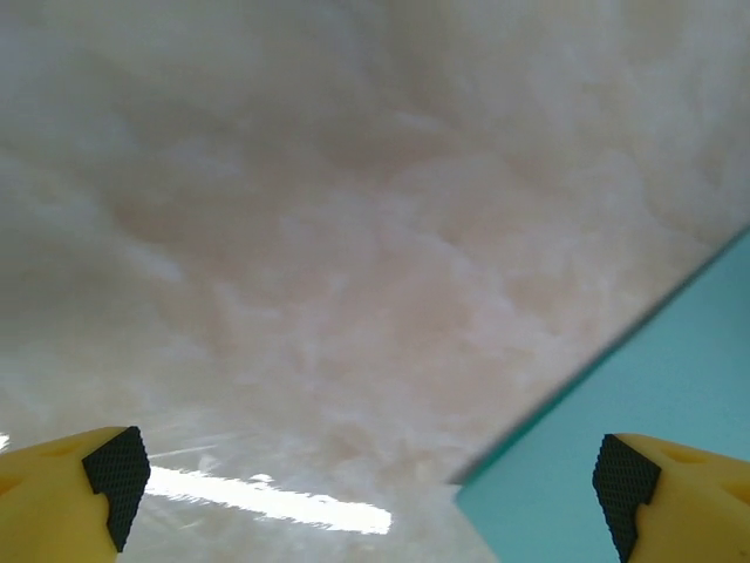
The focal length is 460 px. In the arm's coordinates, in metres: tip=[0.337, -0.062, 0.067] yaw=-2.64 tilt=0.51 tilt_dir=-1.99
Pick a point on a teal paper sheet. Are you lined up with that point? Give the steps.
Teal paper sheet: pixel (673, 381)
Spot straight below the gripper: (299, 372)
Error right in the image ~ 0.176 m
Error up in the image ~ -0.027 m
Image right, in the arm's axes = (cos(yaw), sin(yaw)) = (cos(-2.64), sin(-2.64)) = (-0.877, -0.481)
Image up, in the arm's axes = (-sin(yaw), cos(yaw)) = (0.481, -0.877)
Move = error right * image right + error up * image up = 0.176 * (-0.877, -0.481) + (-0.027) * (0.481, -0.877) = (-0.167, -0.061) m
Goal = tip + move = (0.337, -0.062) + (-0.167, -0.061) = (0.170, -0.123) m
Length of the move = sqrt((-0.167)**2 + (-0.061)**2) = 0.178 m
Lined up (within 0.02 m)? 0.178 >= 0.02, so no
